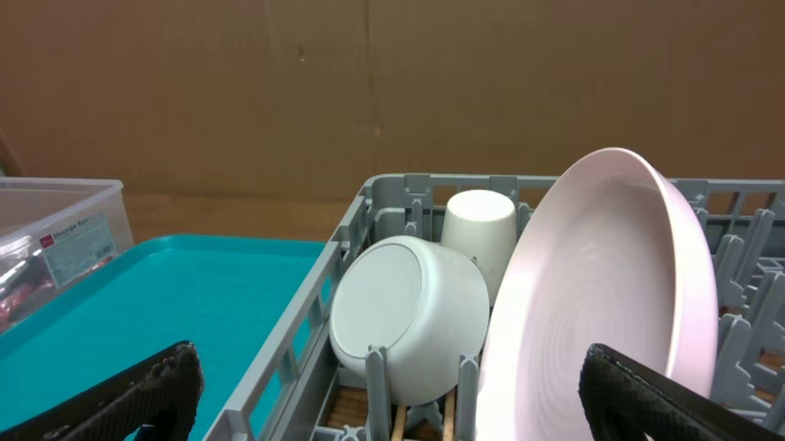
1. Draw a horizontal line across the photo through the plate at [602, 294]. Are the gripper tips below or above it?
below
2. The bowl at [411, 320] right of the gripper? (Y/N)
Y
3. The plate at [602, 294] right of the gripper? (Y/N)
Y
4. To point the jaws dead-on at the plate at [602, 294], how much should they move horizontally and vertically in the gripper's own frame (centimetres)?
11.5 cm to the right / 5.5 cm down
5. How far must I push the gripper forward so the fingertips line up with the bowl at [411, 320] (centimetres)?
11.8 cm
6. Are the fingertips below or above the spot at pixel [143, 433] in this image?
above
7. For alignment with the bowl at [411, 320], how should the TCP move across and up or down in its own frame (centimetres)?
1.3 cm to the right / 8.1 cm down
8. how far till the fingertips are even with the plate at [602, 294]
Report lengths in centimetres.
10.6 cm
